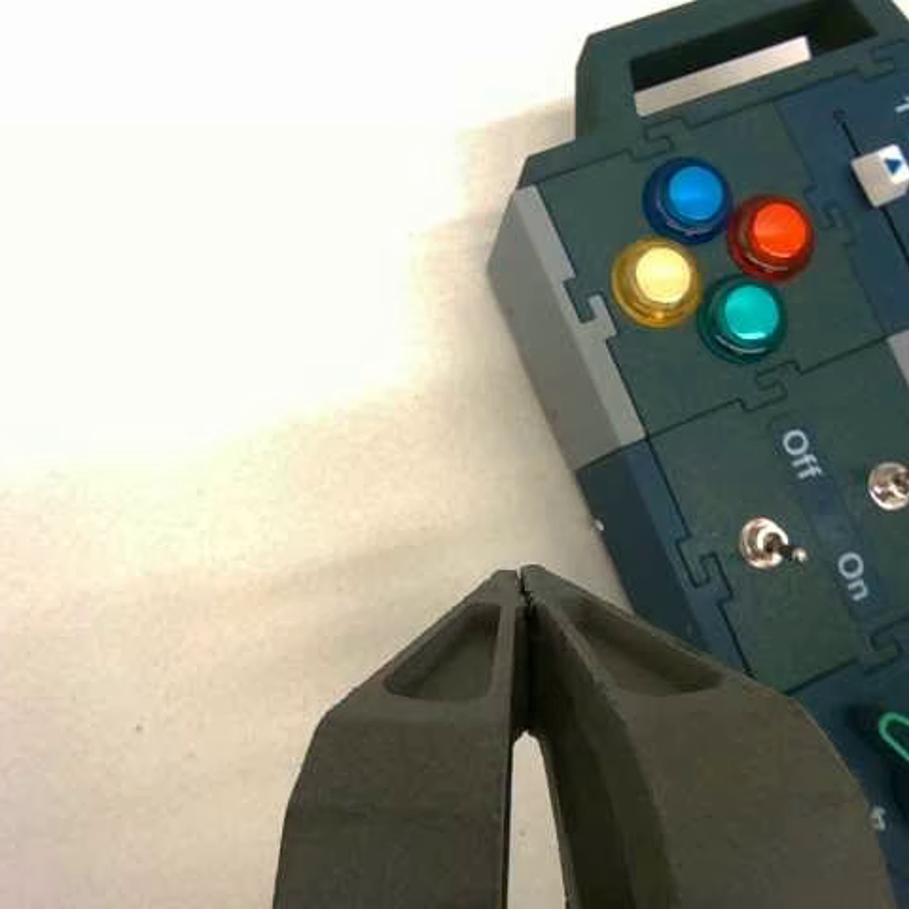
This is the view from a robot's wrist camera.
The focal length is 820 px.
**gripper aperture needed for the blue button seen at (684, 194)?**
roughly 0.031m

